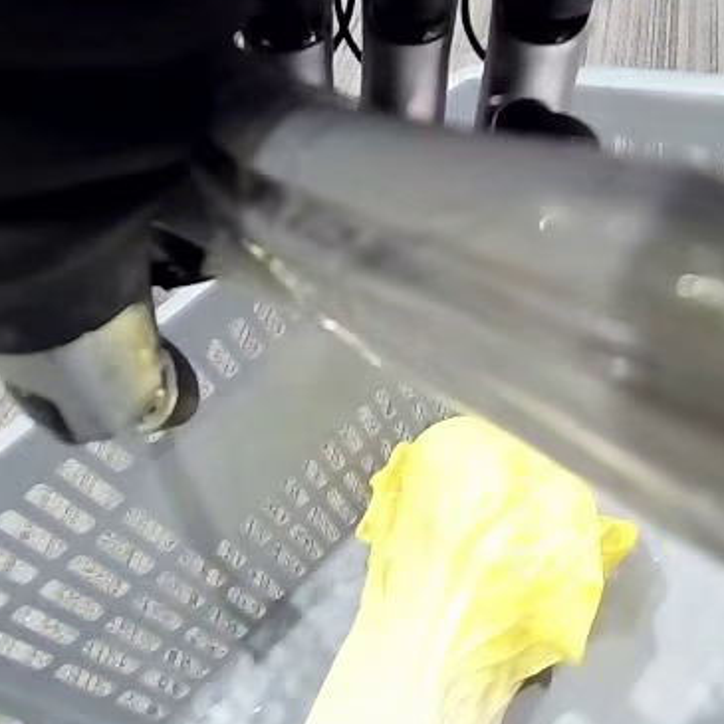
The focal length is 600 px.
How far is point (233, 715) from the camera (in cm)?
27.6
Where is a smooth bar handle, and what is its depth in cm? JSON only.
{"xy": [635, 310], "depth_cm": 5.0}
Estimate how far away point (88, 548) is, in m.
0.23
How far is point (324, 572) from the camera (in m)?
0.30
